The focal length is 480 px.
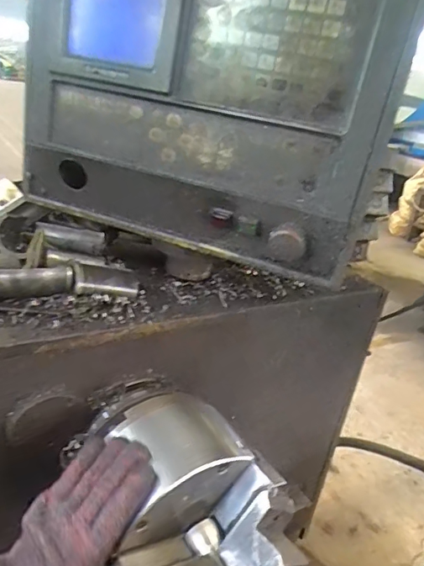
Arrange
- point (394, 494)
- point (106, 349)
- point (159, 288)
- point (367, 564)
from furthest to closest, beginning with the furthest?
point (394, 494) > point (367, 564) > point (159, 288) > point (106, 349)

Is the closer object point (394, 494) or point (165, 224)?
point (165, 224)

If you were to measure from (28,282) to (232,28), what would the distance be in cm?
37.2

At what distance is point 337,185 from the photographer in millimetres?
515

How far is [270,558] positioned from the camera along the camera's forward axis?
1.429 ft

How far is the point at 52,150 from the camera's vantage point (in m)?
0.594

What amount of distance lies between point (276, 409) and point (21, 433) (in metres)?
0.445

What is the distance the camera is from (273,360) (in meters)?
0.765

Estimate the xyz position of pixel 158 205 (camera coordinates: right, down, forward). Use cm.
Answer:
(-7.0, -10.0, 60.9)

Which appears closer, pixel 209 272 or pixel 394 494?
pixel 209 272

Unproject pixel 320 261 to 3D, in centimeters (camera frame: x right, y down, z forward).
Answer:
(12.2, -2.5, 54.7)

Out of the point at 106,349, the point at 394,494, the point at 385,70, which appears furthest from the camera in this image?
the point at 394,494

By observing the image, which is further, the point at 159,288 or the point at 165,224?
the point at 159,288

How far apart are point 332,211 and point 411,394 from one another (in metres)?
2.320

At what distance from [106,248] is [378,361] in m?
2.348

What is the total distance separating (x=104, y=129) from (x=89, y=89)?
0.169 feet

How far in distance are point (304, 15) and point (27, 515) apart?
1.844 ft

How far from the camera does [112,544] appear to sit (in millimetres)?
434

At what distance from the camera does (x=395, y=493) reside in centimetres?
190.5

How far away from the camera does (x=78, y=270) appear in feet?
1.974

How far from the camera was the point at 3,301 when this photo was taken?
564mm

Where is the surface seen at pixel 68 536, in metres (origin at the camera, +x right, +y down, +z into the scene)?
(-0.133, 0.235, 0.433)

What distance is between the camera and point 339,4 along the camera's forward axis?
18.46 inches
